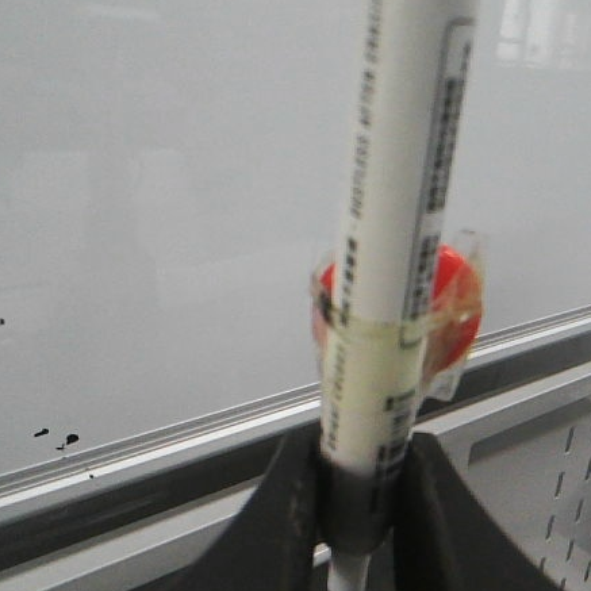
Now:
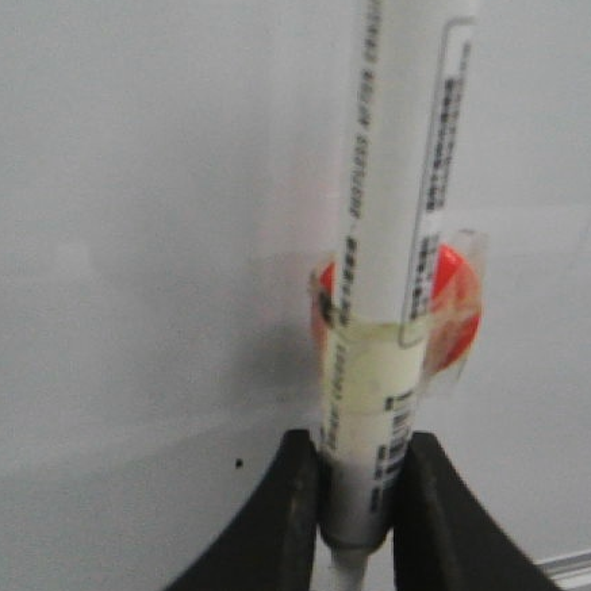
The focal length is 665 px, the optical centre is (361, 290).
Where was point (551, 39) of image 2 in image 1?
[145, 51]
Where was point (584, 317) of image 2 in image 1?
[216, 214]
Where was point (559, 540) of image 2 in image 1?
[249, 385]
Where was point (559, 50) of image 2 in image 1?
[151, 56]
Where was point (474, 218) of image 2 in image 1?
[127, 150]
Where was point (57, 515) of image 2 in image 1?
out of view
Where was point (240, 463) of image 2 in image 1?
[2, 319]
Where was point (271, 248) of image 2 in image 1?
[1, 166]
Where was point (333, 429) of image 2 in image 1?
moved
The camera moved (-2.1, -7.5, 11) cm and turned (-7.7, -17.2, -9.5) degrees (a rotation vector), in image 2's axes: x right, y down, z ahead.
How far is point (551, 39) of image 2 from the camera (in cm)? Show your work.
Same point in image 1: (145, 51)
Lens distortion: small
With the camera's turn undone = (145, 51) rotated by (7.7, 17.2, 9.5) degrees = (395, -60)
Disparity in x = 395 - 551 = -156 px
Pixels from centre = 395 - 361 = 34 px
Depth = (focal length × move right - pixels from centre × move ahead) / disparity = (665 × (-2.1) - 34 × 11) / (-156) = (-1396.5 - 374) / (-156) = -1770.5 / (-156) = 11.3 cm
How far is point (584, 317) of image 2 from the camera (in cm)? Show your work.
Same point in image 1: (216, 214)
Lens distortion: small
With the camera's turn undone = (216, 214) rotated by (7.7, 17.2, 9.5) degrees = (438, 117)
Disparity in y = 117 - 317 = -200 px
Pixels from centre = 117 - 290 = -173 px
Depth = (focal length × move down - pixels from centre × move ahead) / disparity = (665 × (-7.5) - (-173) × 11) / (-200) = (-4987.5 - (-1903)) / (-200) = -3084.5 / (-200) = 15.4 cm
